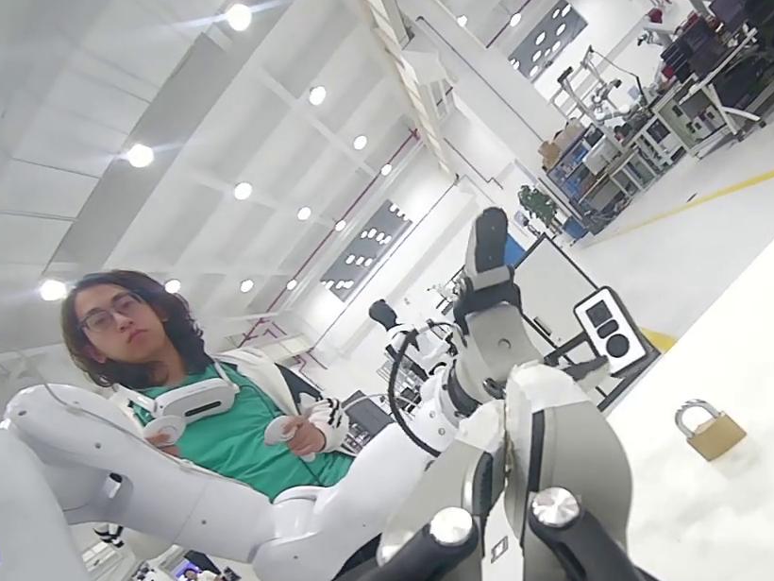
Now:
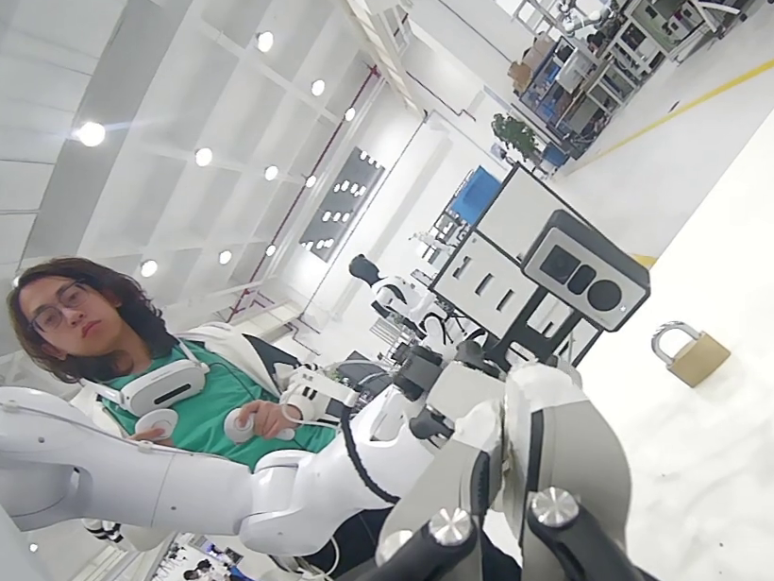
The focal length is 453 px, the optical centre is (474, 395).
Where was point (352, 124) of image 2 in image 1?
[387, 178]
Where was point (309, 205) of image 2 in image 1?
[335, 247]
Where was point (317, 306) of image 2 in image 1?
[328, 342]
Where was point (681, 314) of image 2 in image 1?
[703, 394]
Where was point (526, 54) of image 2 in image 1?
[557, 135]
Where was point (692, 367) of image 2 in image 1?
[710, 442]
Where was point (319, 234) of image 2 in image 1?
[340, 275]
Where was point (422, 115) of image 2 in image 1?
[453, 178]
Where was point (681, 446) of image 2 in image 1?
[697, 514]
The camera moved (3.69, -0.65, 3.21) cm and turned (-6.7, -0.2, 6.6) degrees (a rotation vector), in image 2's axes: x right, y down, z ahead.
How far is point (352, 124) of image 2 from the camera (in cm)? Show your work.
Match in image 1: (387, 178)
Lens distortion: small
With the camera's turn undone = (387, 178) rotated by (6.7, 0.2, -6.6) degrees = (354, 121)
Parallax in y = 121 - 124 = -3 px, too small to triangulate
Estimated depth ≈ 597.0 cm
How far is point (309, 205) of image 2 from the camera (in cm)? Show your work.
Match in image 1: (335, 247)
Lens distortion: small
With the camera's turn undone = (335, 247) rotated by (6.7, 0.2, -6.6) degrees = (311, 204)
Parallax in x = 311 - 309 = 2 px, too small to triangulate
Estimated depth ≈ 629.9 cm
